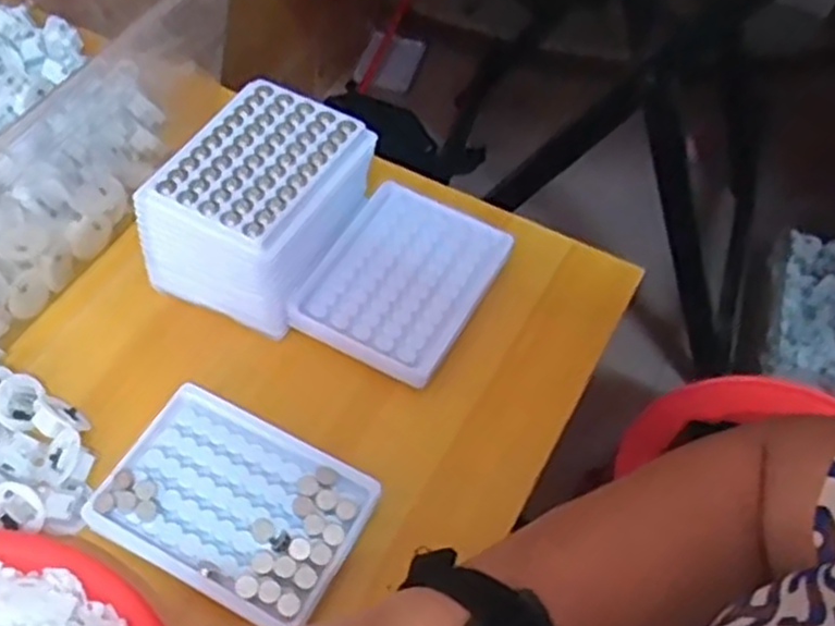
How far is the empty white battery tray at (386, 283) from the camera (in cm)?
52.6
